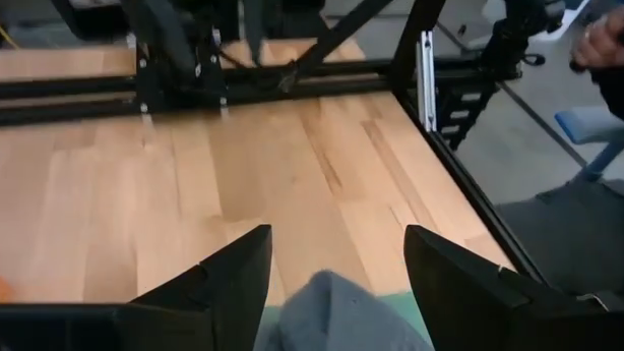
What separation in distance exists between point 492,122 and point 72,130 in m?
2.040

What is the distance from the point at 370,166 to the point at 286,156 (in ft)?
0.400

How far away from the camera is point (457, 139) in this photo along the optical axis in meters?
0.757

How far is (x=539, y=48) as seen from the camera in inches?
103.72

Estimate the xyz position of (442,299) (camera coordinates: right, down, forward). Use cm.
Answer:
(3.3, 3.1, 8.1)

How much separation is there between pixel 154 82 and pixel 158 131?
71 mm

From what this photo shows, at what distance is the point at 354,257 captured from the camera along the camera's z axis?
14.92 inches

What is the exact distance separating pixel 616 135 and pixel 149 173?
0.954 m

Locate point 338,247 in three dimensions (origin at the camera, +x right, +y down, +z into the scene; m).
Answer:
(0.031, 0.085, 0.384)

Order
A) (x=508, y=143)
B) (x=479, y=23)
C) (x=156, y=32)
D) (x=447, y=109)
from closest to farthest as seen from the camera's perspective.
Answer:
(x=156, y=32) < (x=447, y=109) < (x=508, y=143) < (x=479, y=23)

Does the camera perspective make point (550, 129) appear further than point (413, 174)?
Yes

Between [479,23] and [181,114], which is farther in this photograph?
[479,23]

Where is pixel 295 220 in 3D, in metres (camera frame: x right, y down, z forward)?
(-0.021, 0.055, 0.400)

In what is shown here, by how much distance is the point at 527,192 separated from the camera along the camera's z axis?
1.586 metres

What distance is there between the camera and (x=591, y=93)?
2301 mm

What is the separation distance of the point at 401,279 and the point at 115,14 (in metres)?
0.362

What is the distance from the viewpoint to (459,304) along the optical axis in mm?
74

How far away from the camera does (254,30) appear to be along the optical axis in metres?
0.215

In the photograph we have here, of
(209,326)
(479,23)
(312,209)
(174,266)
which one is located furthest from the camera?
(479,23)

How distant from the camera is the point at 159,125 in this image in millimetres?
465

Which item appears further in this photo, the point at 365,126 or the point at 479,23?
the point at 479,23

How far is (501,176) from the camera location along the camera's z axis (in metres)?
1.637

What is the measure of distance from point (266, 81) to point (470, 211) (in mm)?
356
